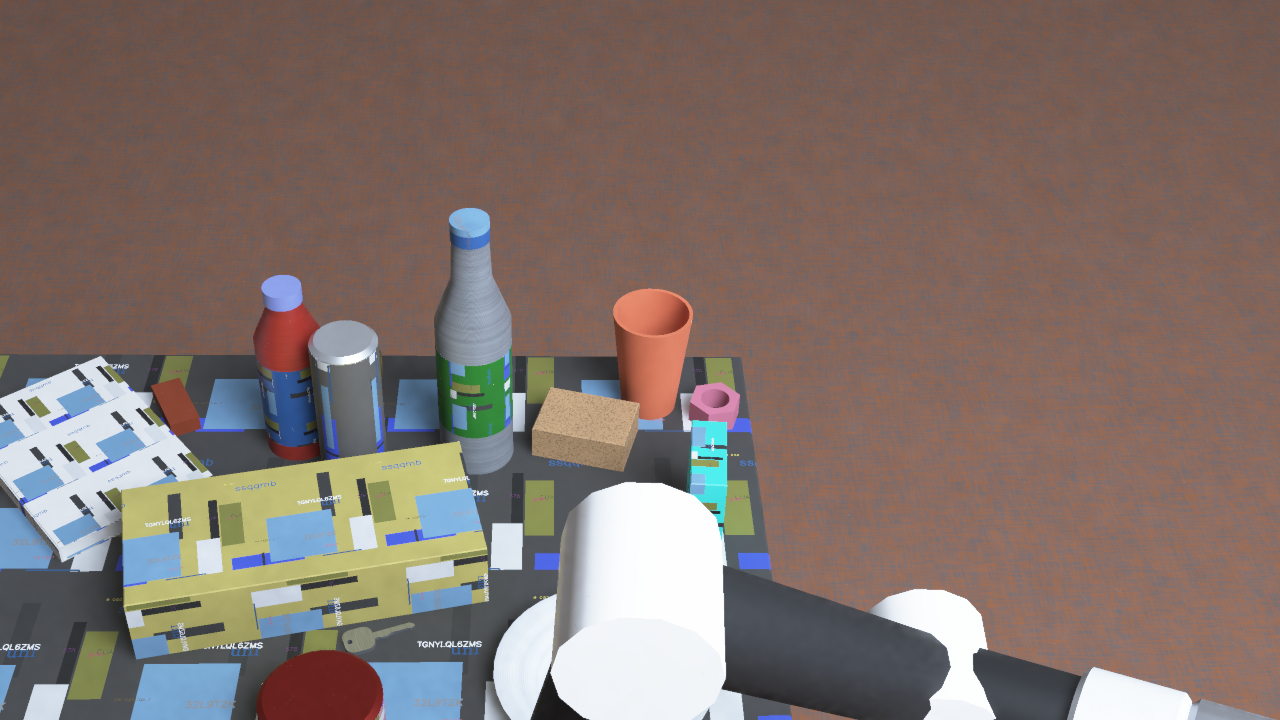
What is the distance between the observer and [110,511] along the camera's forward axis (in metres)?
1.255

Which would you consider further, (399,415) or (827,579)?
(827,579)

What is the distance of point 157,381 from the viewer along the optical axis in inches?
55.05

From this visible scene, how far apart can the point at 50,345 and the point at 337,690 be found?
1.474 metres

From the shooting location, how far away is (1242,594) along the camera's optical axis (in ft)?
6.892

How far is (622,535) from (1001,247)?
219.6 centimetres

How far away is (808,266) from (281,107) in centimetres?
102.2

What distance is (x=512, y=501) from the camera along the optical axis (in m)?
1.302

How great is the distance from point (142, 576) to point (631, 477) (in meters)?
0.393

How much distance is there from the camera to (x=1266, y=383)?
7.997ft

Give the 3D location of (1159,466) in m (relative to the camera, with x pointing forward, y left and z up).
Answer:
(2.285, -0.731, -0.150)

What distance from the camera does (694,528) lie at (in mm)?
602

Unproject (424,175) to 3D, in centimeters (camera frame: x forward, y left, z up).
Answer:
(278.7, 37.0, 31.7)

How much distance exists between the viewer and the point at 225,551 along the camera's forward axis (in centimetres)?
116.9

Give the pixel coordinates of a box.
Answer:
(585,429)

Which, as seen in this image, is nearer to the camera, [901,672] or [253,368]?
[901,672]

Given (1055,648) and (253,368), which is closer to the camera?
(253,368)

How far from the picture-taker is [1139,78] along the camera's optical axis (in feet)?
10.327
